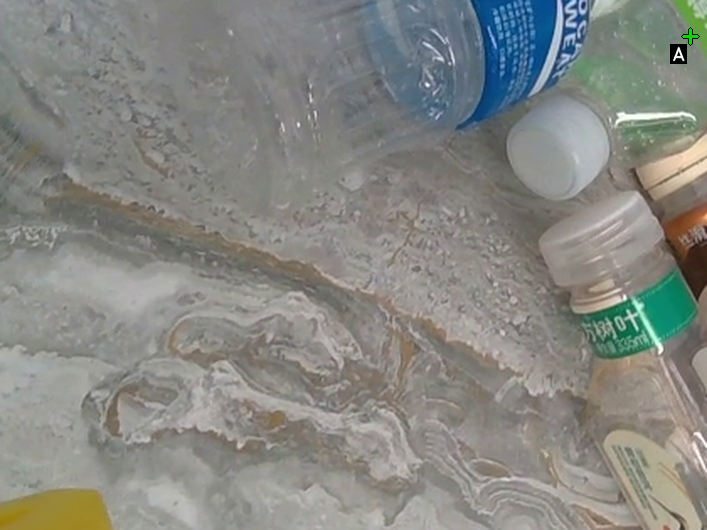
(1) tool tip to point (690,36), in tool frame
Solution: Right by 8.7 cm, then up by 5.0 cm, then forward by 17.4 cm
